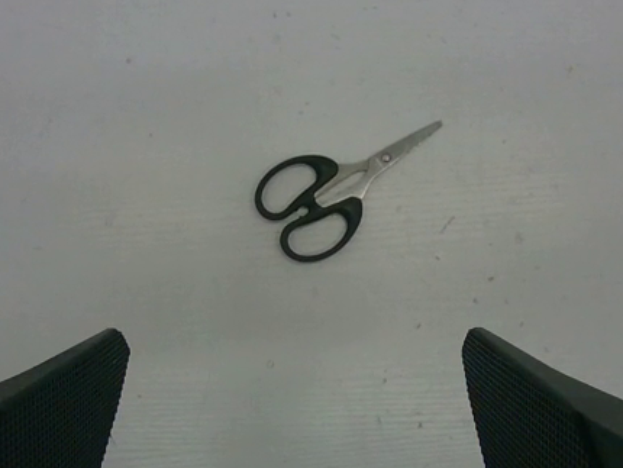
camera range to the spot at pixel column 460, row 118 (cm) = 33.2
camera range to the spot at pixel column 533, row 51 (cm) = 33.9
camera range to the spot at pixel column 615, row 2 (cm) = 34.4
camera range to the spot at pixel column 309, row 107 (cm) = 32.9
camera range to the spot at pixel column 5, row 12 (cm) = 32.9
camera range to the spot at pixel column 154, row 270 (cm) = 31.5
